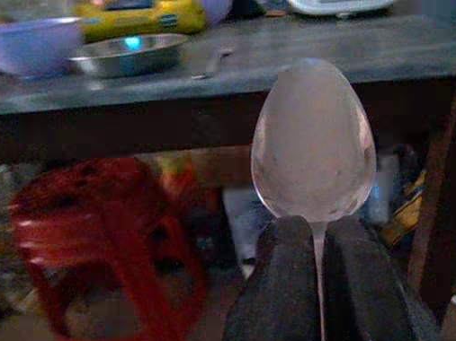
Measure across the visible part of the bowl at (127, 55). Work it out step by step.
True size ≈ 13.5 cm
Edges: (74, 63), (179, 49)
Size in the image = √((179 − 74)² + (63 − 49)²) = 106 px
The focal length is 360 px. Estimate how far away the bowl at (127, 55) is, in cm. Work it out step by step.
Distance = focal length × true size / size in the image = 360 × 13.5 / 106 = 45.8 cm
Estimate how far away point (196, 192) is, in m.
1.084
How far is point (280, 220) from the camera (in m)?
0.097
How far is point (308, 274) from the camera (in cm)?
7.0
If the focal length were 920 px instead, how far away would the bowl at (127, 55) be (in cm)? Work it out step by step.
Distance = focal length × true size / size in the image = 920 × 13.5 / 106 = 117.2 cm
